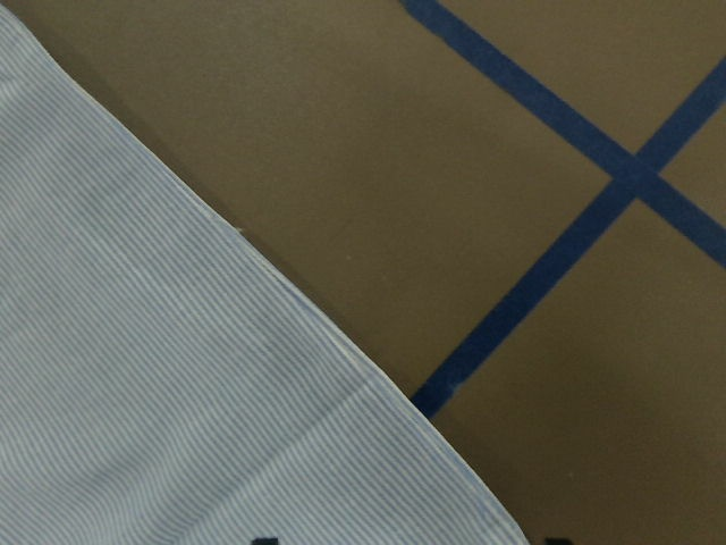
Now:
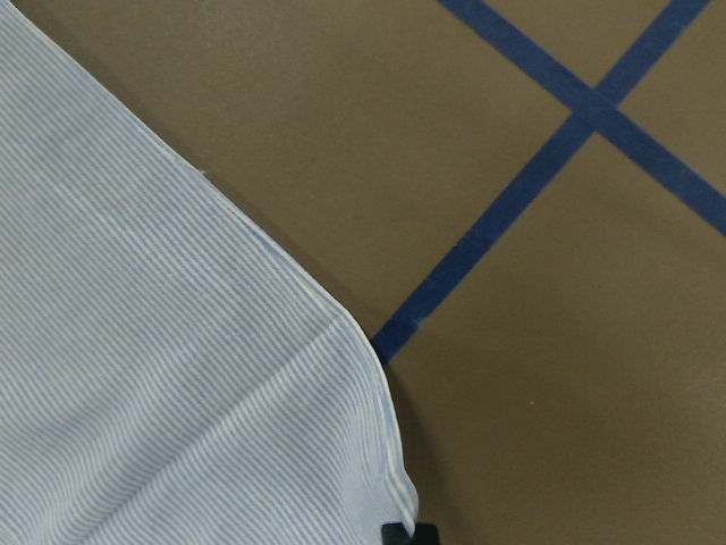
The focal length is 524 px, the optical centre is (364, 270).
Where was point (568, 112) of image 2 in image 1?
[609, 178]
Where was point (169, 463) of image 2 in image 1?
[197, 523]
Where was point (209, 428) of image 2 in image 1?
[238, 488]
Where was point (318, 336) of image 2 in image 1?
[351, 395]
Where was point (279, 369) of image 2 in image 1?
[311, 428]
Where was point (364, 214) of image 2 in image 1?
[399, 275]
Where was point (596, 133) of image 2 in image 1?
[637, 199]
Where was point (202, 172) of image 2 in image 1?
[238, 229]
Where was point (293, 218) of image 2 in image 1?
[328, 277]
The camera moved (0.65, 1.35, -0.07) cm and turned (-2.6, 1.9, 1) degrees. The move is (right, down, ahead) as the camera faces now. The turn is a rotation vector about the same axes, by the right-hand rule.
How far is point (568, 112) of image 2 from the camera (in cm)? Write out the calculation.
Match in image 1: (609, 178)
Lens distortion: small
Corrected for the turn = (609, 178) rotated by (2.6, -1.9, -1) degrees = (588, 151)
Shift in y = 151 - 112 = 39 px
Pixels from centre = 151 - 270 = -119 px
Depth = (focal length × move down - pixels from centre × move ahead) / shift = (524 × 1.35 - (-119) × (-0.07)) / 39 = (707.4 - 8.33) / 39 = 699.07 / 39 = 17.9 cm
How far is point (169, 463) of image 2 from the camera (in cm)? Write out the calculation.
Match in image 1: (197, 523)
Lens distortion: small
Corrected for the turn = (197, 523) rotated by (2.6, -1.9, -1) degrees = (186, 500)
Shift in y = 500 - 463 = 37 px
Pixels from centre = 500 - 270 = 230 px
Depth = (focal length × move down - pixels from centre × move ahead) / shift = (524 × 1.35 - 230 × (-0.07)) / 37 = (707.4 - (-16.1)) / 37 = 723.5 / 37 = 19.6 cm
